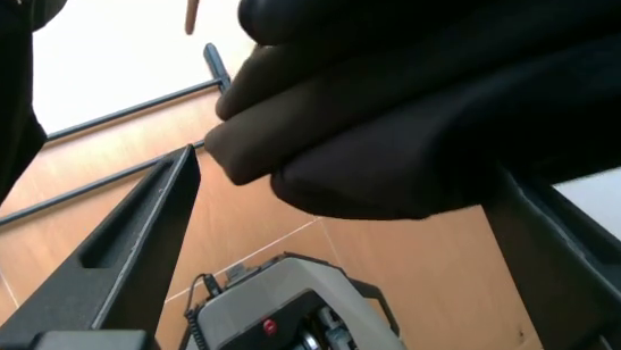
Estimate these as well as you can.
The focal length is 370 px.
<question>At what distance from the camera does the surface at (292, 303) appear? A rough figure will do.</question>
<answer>Around 36 in.</answer>
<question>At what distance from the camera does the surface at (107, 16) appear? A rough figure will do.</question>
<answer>Around 44 in.</answer>
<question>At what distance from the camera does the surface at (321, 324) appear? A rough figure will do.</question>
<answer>Around 38 in.</answer>
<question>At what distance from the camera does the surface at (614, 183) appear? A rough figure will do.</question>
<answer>Around 48 in.</answer>
